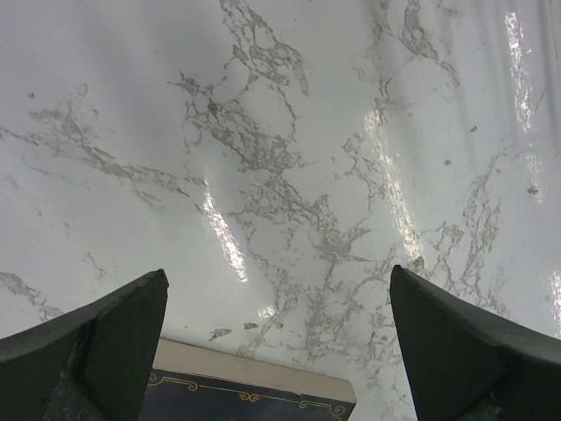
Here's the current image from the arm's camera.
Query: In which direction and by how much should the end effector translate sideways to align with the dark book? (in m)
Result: Left: 0.039 m
